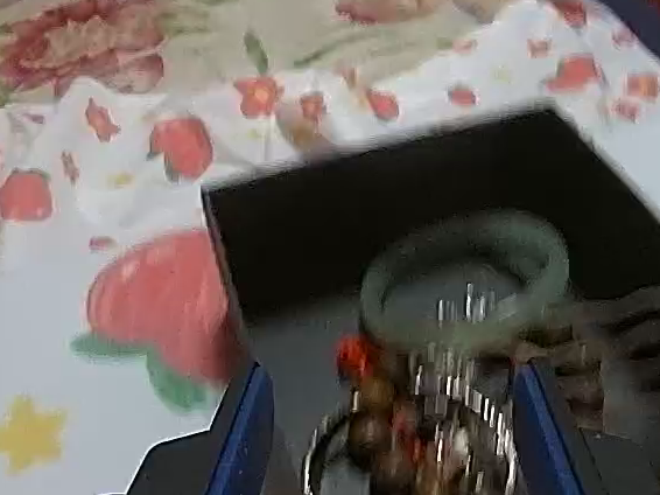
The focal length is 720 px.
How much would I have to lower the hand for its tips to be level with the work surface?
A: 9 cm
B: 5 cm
A
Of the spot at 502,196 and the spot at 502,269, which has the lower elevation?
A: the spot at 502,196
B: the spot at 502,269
B
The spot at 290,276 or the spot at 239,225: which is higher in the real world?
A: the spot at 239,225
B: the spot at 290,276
A
